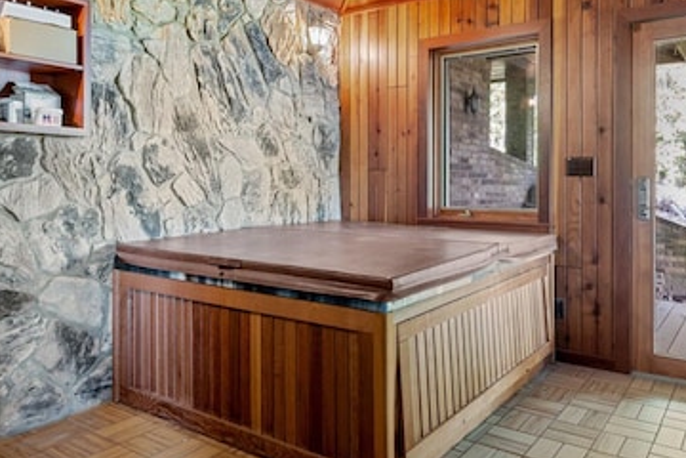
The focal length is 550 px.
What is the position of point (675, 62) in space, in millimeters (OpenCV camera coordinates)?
(1953, -978, 3004)

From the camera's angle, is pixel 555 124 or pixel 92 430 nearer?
pixel 92 430

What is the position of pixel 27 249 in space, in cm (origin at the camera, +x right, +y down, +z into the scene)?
(-145, 8, 274)

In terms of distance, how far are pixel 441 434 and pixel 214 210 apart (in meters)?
1.98

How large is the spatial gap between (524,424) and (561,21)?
7.89 feet

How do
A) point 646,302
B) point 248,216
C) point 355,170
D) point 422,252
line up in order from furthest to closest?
point 355,170
point 248,216
point 646,302
point 422,252

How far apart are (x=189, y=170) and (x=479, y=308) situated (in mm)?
1895

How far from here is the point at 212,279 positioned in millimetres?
2553

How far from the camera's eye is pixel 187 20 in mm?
3313

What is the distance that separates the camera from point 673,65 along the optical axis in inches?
119

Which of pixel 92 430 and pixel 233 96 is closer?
pixel 92 430

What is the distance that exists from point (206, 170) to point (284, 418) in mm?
1711

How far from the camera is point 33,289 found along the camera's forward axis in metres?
2.77

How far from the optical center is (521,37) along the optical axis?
3544mm

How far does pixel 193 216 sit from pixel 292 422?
1.56 metres

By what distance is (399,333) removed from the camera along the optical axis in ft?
6.74

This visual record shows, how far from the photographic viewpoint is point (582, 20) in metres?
3.23

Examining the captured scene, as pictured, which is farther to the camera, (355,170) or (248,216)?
(355,170)

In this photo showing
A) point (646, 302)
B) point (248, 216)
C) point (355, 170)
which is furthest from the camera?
point (355, 170)

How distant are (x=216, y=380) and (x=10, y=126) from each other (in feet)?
4.69

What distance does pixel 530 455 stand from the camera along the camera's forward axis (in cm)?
238

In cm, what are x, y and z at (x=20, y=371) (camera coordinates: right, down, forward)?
(-147, 64, 276)

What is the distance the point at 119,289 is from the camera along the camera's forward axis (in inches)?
119
